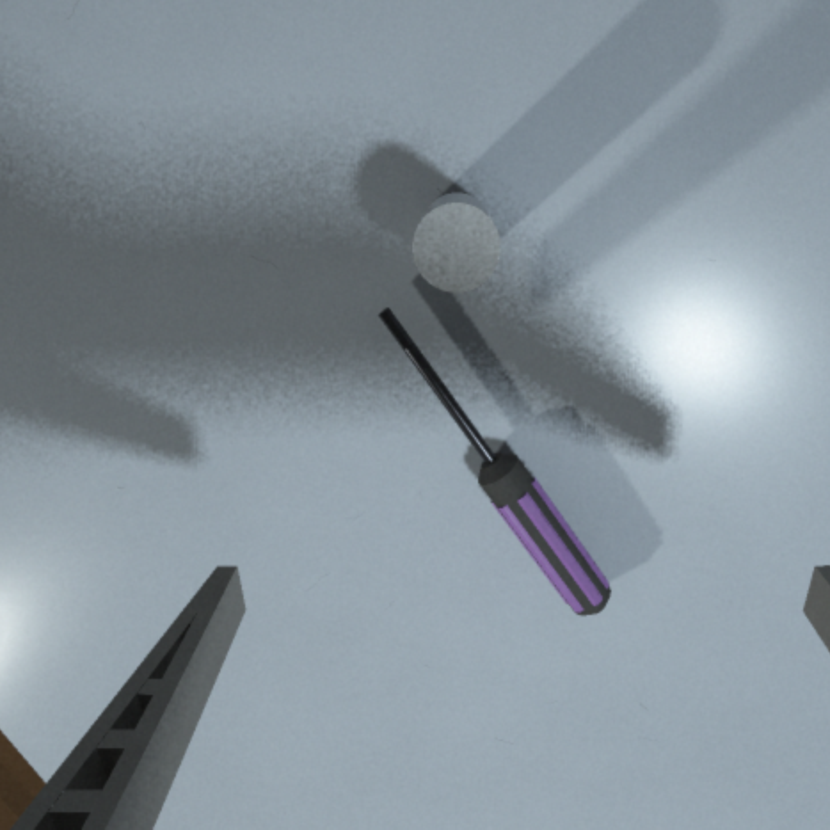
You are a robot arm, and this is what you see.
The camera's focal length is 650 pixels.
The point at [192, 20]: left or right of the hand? left
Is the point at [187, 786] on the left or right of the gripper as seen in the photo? left
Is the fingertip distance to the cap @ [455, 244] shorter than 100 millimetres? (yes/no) yes
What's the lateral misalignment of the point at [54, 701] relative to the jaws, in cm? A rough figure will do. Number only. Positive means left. 14
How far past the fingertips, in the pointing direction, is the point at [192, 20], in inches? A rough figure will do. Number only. 2
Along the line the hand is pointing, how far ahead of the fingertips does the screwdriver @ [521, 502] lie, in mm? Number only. 33
